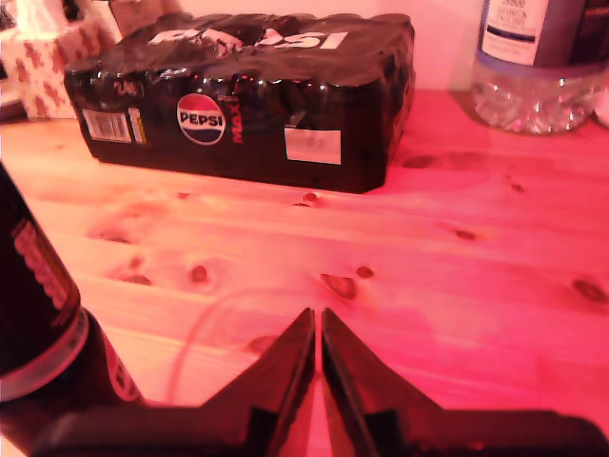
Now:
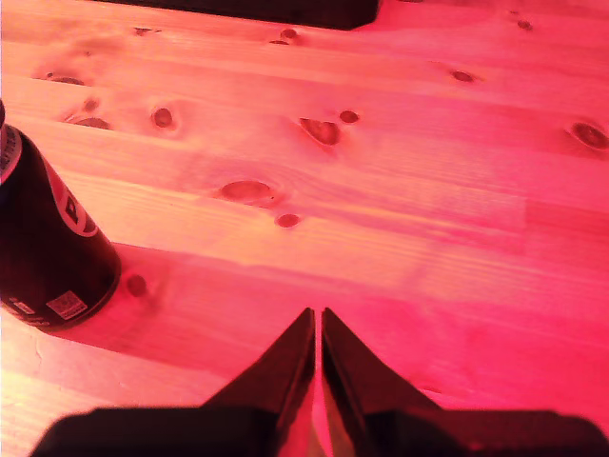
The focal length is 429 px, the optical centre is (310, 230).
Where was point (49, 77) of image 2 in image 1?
[101, 237]
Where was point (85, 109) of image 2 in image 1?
[130, 266]
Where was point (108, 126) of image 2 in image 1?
[150, 282]
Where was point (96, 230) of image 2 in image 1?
[137, 392]
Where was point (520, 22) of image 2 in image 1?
[513, 185]
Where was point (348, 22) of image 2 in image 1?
[361, 186]
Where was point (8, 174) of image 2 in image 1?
[77, 354]
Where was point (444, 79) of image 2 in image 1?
[449, 237]
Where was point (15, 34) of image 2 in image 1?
[73, 197]
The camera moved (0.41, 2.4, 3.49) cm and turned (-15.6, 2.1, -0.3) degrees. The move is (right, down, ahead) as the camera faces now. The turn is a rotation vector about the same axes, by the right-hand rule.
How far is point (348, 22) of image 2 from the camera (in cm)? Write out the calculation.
Match in image 1: (361, 186)
Lens distortion: small
Without the rotation = (361, 186) rotated by (15.6, -2.1, 0.3) degrees = (349, 62)
Disparity in y = 62 - 22 = 40 px
Pixels from centre = 62 - 230 = -168 px
Depth = (focal length × move down - pixels from centre × move ahead) / disparity = (429 × 2.4 - (-168) × 3.49) / 40 = (1029.6 - (-586.32)) / 40 = 1615.92 / 40 = 40.4 cm
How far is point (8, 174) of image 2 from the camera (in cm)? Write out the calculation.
Match in image 1: (77, 354)
Lens distortion: small
Without the rotation = (77, 354) rotated by (15.6, -2.1, 0.3) degrees = (66, 234)
Disparity in y = 234 - 174 = 60 px
Pixels from centre = 234 - 230 = 4 px
Depth = (focal length × move down - pixels from centre × move ahead) / disparity = (429 × 2.4 - 4 × 3.49) / 60 = (1029.6 - 13.96) / 60 = 1015.64 / 60 = 16.9 cm
